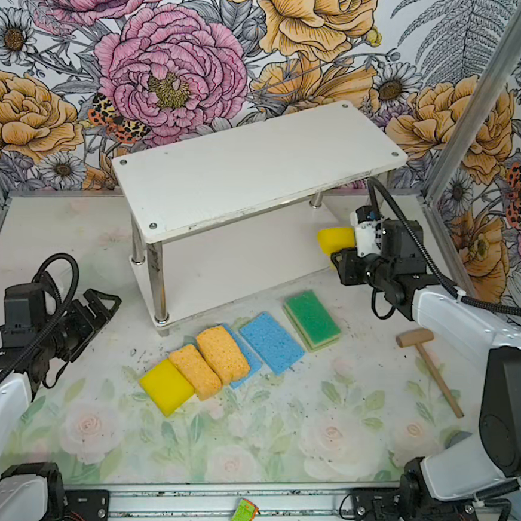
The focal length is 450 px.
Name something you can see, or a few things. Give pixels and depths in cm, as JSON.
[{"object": "white two-tier shelf", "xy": [218, 220], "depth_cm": 72.6}, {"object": "blue sponge under orange", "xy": [253, 358], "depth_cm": 92.2}, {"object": "small wooden mallet", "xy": [410, 337], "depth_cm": 95.3}, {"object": "orange sponge", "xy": [204, 383], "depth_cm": 87.2}, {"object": "green sponge", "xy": [319, 330], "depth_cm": 93.6}, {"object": "orange sponge", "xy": [221, 354], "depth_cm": 89.6}]
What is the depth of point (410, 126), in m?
1.14
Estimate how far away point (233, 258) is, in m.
1.08
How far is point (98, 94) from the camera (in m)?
1.06
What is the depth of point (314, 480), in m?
0.79
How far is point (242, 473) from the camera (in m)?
0.79
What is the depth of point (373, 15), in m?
0.93
